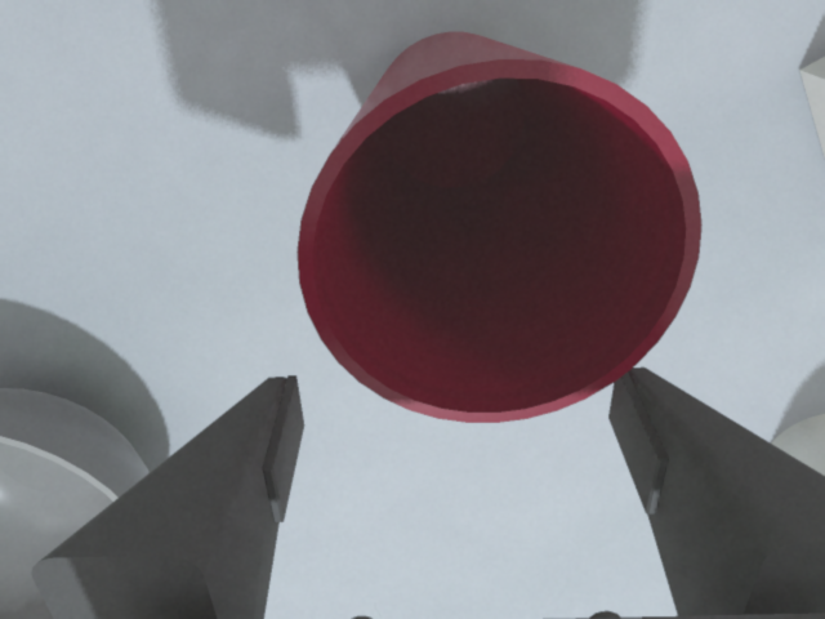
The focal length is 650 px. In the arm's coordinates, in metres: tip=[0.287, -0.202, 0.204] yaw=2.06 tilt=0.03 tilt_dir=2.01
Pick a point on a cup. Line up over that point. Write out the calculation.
Cup: pixel (496, 234)
Where the gripper would land: (433, 222)
Error right in the image ≈ 0.018 m
Error up in the image ≈ 0.014 m
Image right, in the arm's axes = (cos(yaw), sin(yaw)) = (cos(2.06), sin(2.06)) = (-0.470, 0.883)
Image up, in the arm's axes = (-sin(yaw), cos(yaw)) = (-0.883, -0.470)
Move = error right * image right + error up * image up = 0.018 * (-0.470, 0.883) + 0.014 * (-0.883, -0.470) = (-0.021, 0.009) m
Target = tip + move = (0.287, -0.202) + (-0.021, 0.009) = (0.266, -0.193) m
Length of the move = sqrt((-0.021)^2 + 0.009^2) = 0.023 m
Lined up before the move (within 0.02 m)? 0.023 >= 0.02, so no
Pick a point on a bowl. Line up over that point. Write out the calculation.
Bowl: pixel (50, 489)
Where the gripper would land: (433, 222)
Error right in the image ≈ -0.183 m
Error up in the image ≈ -0.127 m
Image right, in the arm's axes = (cos(yaw), sin(yaw)) = (cos(2.06), sin(2.06)) = (-0.470, 0.883)
Image up, in the arm's axes = (-sin(yaw), cos(yaw)) = (-0.883, -0.470)
Move = error right * image right + error up * image up = -0.183 * (-0.470, 0.883) + (-0.127) * (-0.883, -0.470) = (0.198, -0.102) m
Target = tip + move = (0.287, -0.202) + (0.198, -0.102) = (0.485, -0.304) m
Length of the move = sqrt(0.198^2 + (-0.102)^2) = 0.223 m
Lined up before the move (within 0.02 m)? 0.223 >= 0.02, so no
